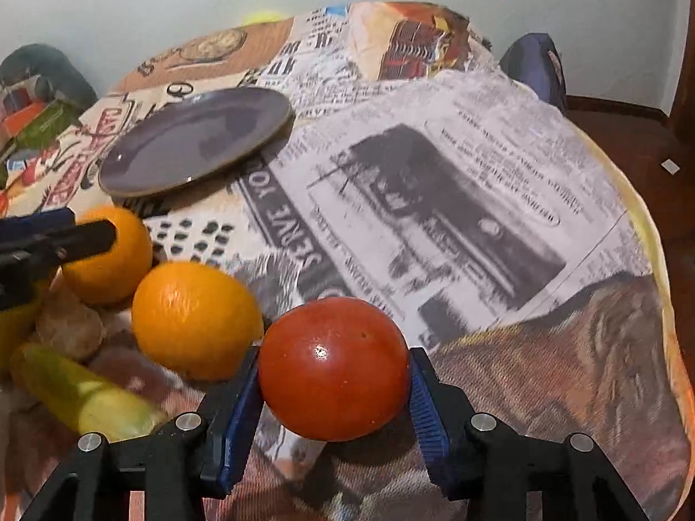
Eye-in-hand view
Question: Which direction, left or right as seen by the camera, moves the peeled citrus horizontally farther from the red tomato at pixel (334, 368)?
Answer: left

Question: If the wrist turned the camera away from the peeled citrus, would it be turning right or left?
Answer: right

Question: With focus locked on the peeled citrus, does the red tomato at pixel (334, 368) sit behind the focus or in front of the focus?
Answer: in front of the focus

